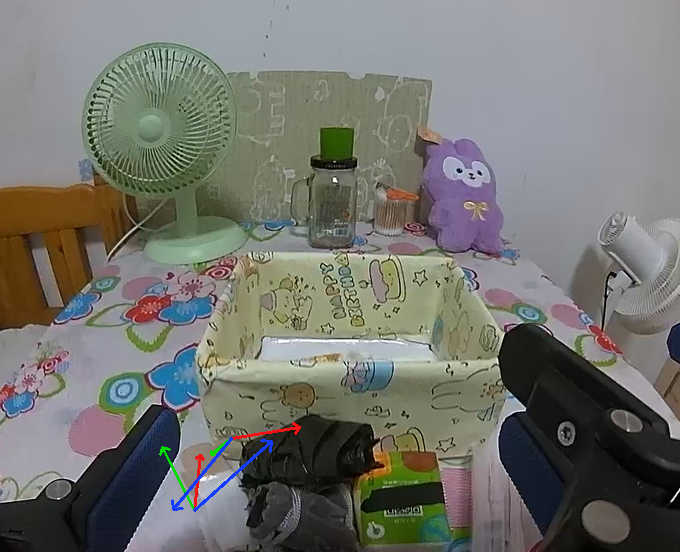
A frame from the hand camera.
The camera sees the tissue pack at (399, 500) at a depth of eight inches.
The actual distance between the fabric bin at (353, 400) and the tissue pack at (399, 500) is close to three inches.
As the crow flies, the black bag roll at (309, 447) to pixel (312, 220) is seventeen inches.
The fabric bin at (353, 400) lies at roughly eight inches from the camera.
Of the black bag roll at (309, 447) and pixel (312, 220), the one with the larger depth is pixel (312, 220).
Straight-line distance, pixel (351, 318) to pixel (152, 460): eleven inches.
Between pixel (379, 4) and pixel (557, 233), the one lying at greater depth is pixel (557, 233).
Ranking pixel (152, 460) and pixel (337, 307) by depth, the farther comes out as pixel (337, 307).
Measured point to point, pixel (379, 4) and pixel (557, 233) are twenty-four inches apart.
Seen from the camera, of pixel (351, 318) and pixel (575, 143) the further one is pixel (575, 143).
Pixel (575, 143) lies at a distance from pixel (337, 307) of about twenty-eight inches.
